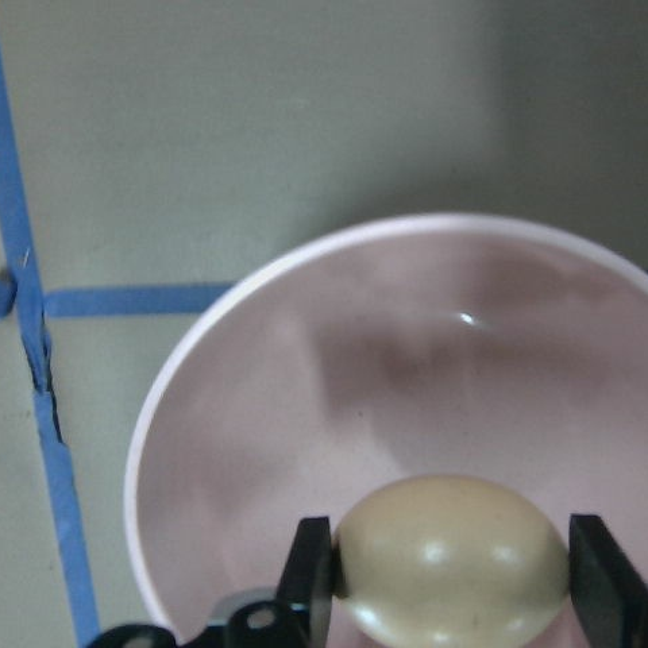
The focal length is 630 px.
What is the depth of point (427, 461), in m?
0.209
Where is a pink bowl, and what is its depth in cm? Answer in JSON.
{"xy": [490, 347], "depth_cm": 20.0}
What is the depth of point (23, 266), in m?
0.203
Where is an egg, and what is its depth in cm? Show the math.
Pixel: (454, 563)
Endpoints: (340, 561), (567, 561)
Apparent size = 567 - 340 = 227 px
Actual size ≈ 5.4 cm
Depth = focal length · actual size / apparent size = 630 · 5.4 / 227 = 15.0 cm
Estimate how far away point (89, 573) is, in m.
0.230
